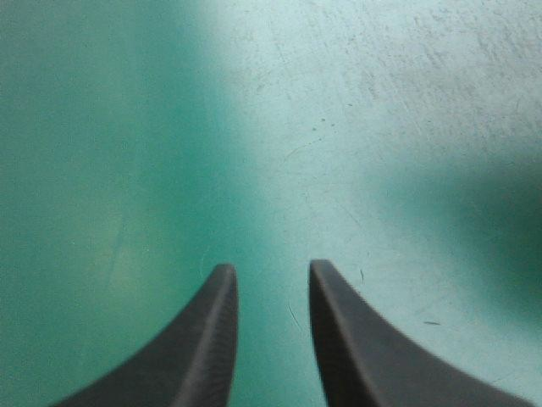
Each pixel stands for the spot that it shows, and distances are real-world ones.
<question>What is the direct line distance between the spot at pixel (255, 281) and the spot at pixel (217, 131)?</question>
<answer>Approximately 0.153 meters</answer>
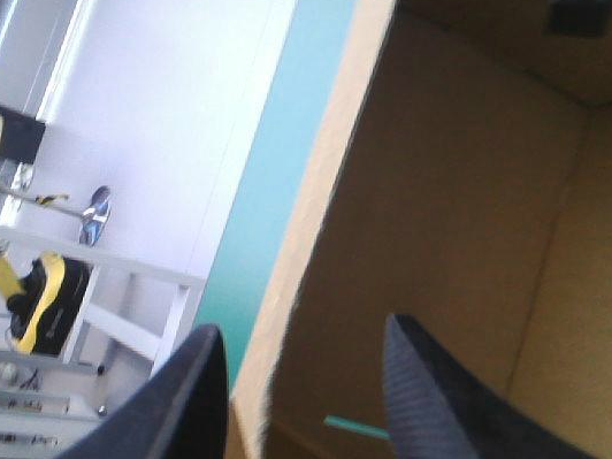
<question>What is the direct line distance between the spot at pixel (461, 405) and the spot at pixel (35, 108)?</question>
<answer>Approximately 5.140 meters</answer>
